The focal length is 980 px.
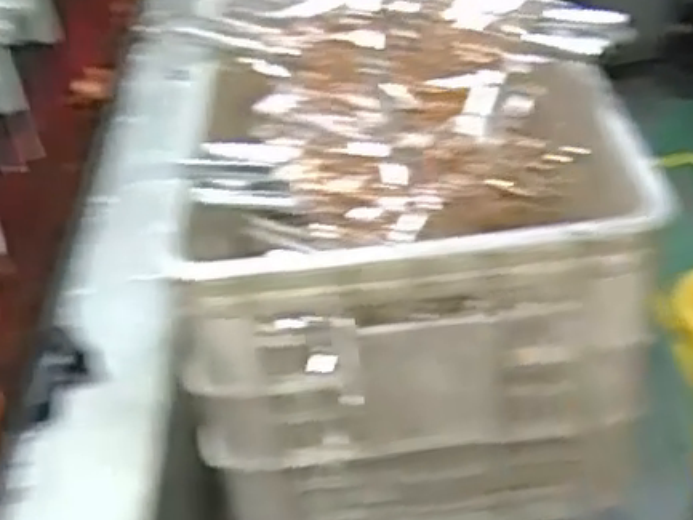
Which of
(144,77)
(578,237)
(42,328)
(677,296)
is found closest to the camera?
(578,237)

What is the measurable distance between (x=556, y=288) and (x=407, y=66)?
1.007ft

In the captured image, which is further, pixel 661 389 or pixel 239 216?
pixel 661 389

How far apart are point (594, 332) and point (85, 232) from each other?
48.1 cm

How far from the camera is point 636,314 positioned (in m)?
0.704

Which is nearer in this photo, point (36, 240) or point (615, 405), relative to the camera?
point (615, 405)

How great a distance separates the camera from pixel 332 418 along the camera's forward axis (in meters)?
0.748

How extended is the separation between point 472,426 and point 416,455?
0.058 metres

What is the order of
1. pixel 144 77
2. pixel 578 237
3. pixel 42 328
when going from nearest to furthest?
1. pixel 578 237
2. pixel 42 328
3. pixel 144 77

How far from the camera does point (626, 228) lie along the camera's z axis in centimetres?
65.8

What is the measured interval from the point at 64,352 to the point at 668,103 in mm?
1944

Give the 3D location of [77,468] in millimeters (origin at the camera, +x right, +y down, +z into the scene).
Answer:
(-181, 140, 698)

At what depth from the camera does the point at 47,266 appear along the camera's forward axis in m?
0.858

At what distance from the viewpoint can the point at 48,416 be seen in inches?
28.99

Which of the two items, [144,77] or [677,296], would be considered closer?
[144,77]

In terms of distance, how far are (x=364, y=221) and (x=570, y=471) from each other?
0.264m

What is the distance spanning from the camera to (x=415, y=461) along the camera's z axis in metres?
0.799

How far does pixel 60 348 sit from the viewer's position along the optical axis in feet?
2.565

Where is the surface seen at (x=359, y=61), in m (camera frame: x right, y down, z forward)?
(0.012, -0.187, 0.924)

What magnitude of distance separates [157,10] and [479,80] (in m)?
0.695

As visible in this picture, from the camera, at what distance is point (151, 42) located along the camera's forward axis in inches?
47.58

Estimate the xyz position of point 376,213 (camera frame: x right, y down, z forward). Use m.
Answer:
(0.025, -0.037, 0.788)

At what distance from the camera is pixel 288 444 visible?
75.7 cm
